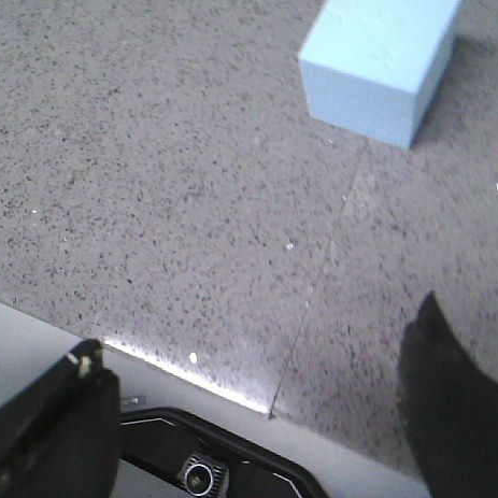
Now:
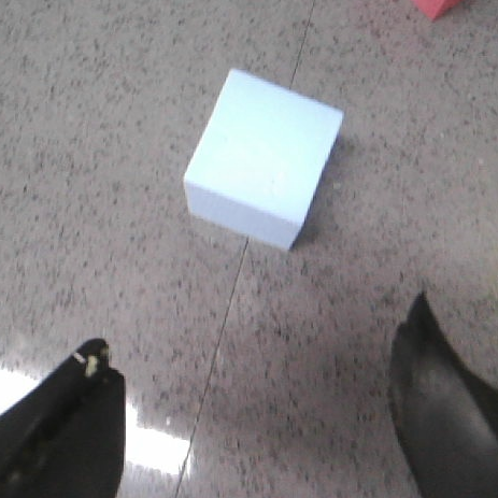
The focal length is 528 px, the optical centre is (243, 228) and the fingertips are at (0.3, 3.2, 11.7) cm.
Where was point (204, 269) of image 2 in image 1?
[322, 167]
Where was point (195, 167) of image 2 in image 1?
[309, 45]
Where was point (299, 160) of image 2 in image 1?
[414, 32]
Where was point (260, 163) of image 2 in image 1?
[373, 38]
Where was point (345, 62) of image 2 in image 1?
out of view
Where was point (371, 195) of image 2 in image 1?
out of view
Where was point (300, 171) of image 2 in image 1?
[415, 42]
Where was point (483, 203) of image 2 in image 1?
out of view
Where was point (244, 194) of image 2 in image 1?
[356, 66]
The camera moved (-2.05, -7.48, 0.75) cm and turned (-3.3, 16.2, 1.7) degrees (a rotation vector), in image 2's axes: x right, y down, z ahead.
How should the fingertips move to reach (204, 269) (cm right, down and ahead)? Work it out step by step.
In image 1: (322, 167)
Lens distortion: small
With the camera's turn undone = (322, 167) rotated by (3.3, -16.2, -1.7) degrees = (169, 136)
Parallax in y = 136 − 269 = -133 px
Pixels from centre = 136 − 228 = -92 px
Depth = (focal length × move down − pixels from centre × move ahead) / parallax = (528 × (-7.48) − (-92) × 0.75) / (-133) = (-3949.44 − (-69)) / (-133) = -3880.44 / (-133) = 29.2 cm
Right of the camera = (x − centre x) × depth / focal length = (204 − 243) × 29.2 / 528 = -2.2 cm
Down from the camera = (y − centre y) × depth / focal length = (269 − 228) × 29.2 / 528 = 2.3 cm
Offset = (right, down, depth) − fingertips = (-2.2, 2.3, 29.2) − (0.3, 3.2, 11.7) = (-2.5, -0.9, 17.5) cm
Is that point where the fingertips would close? no
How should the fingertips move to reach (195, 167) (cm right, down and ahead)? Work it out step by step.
In image 1: (309, 45)
Lens distortion: small
With the camera's turn undone = (309, 45) rotated by (3.3, -16.2, -1.7) degrees = (152, 9)
Parallax in y = 9 − 167 = -158 px
Pixels from centre = 9 − 228 = -219 px
Depth = (focal length × move down − pixels from centre × move ahead) / parallax = (528 × (-7.48) − (-219) × 0.75) / (-158) = (-3949.44 − (-164.25)) / (-158) = -3785.19 / (-158) = 24.0 cm
Right of the camera = (x − centre x) × depth / focal length = (195 − 243) × 24.0 / 528 = -2.2 cm
Down from the camera = (y − centre y) × depth / focal length = (167 − 228) × 24.0 / 528 = -2.8 cm
Offset = (right, down, depth) − fingertips = (-2.2, -2.8, 24.0) − (0.3, 3.2, 11.7) = (-2.5, -6.0, 12.3) cm
Is that point where the fingertips would close? no
